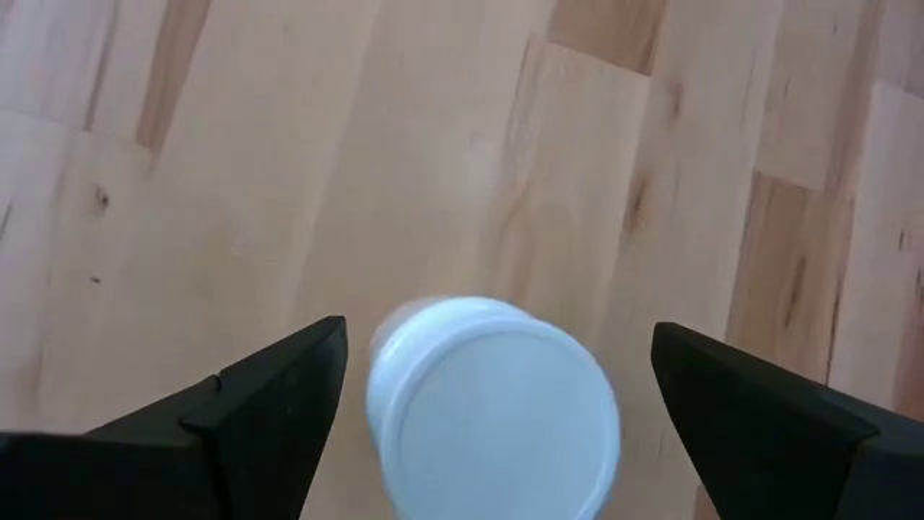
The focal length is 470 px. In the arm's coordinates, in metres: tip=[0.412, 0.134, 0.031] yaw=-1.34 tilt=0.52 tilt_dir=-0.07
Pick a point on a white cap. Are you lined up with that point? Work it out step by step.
White cap: pixel (493, 403)
Where the gripper would land: (508, 345)
Error right in the picture ≈ -0.013 m
Error up in the picture ≈ -0.006 m
Picture right, in the arm's axes = (cos(yaw), sin(yaw)) = (cos(-1.34), sin(-1.34)) = (0.229, -0.973)
Picture up, in the arm's axes = (-sin(yaw), cos(yaw)) = (0.973, 0.229)
Move = error right · picture right + error up · picture up = -0.013 · (0.229, -0.973) + (-0.006) · (0.973, 0.229) = (-0.009, 0.011) m
Goal = tip + move = (0.412, 0.134) + (-0.009, 0.011) = (0.403, 0.145) m
Length of the move = √((-0.009)² + 0.011²) = 0.014 m
Lined up (within 0.02 m)? 0.014 < 0.02, so yes
